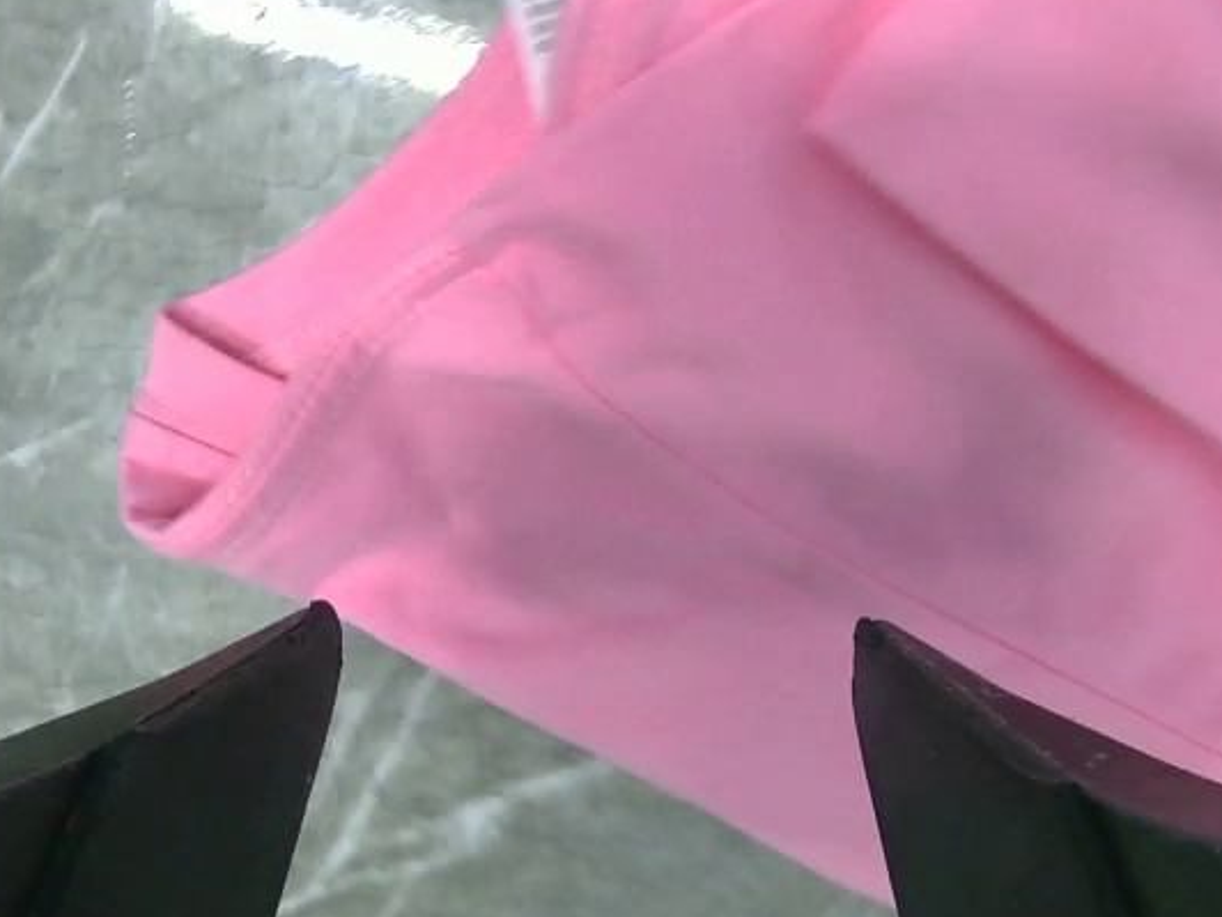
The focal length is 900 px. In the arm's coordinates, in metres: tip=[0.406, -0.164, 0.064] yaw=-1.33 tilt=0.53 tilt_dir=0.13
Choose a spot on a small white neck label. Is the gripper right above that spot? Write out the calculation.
Small white neck label: at (536, 3)
Where the gripper would land: (589, 540)
Gap right in the image ≈ -0.008 m
Gap up in the image ≈ 0.100 m
Image right, in the arm's axes = (cos(yaw), sin(yaw)) = (cos(-1.33), sin(-1.33)) = (0.238, -0.971)
Image up, in the arm's axes = (-sin(yaw), cos(yaw)) = (0.971, 0.238)
Move = gap right × image right + gap up × image up = -0.008 × (0.238, -0.971) + 0.100 × (0.971, 0.238) = (0.095, 0.032) m
Target = tip + move = (0.406, -0.164) + (0.095, 0.032) = (0.501, -0.132) m
Distance to move = √(0.095² + 0.032²) = 0.100 m
Lined up (within 0.02 m)? 0.100 ≥ 0.02, so no
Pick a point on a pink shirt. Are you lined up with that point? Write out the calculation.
Pink shirt: at (924, 302)
Where the gripper would land: (589, 540)
Gap right in the image ≈ 0.065 m
Gap up in the image ≈ 0.050 m
Image right, in the arm's axes = (cos(yaw), sin(yaw)) = (cos(-1.33), sin(-1.33)) = (0.238, -0.971)
Image up, in the arm's axes = (-sin(yaw), cos(yaw)) = (0.971, 0.238)
Move = gap right × image right + gap up × image up = 0.065 × (0.238, -0.971) + 0.050 × (0.971, 0.238) = (0.064, -0.051) m
Target = tip + move = (0.406, -0.164) + (0.064, -0.051) = (0.470, -0.215) m
Distance to move = √(0.064² + (-0.051)²) = 0.082 m
Lined up (within 0.02 m)? 0.082 ≥ 0.02, so no
